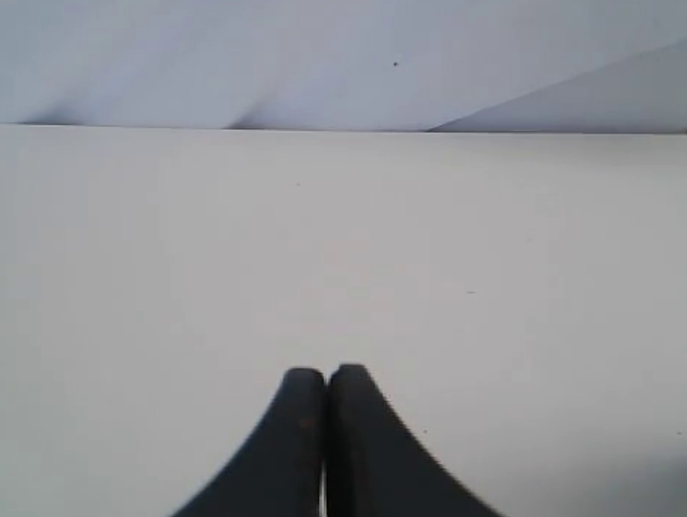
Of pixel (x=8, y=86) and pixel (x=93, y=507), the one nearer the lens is pixel (x=93, y=507).
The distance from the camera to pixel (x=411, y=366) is 40.9 cm.
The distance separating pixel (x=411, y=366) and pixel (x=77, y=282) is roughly 23.1 cm.
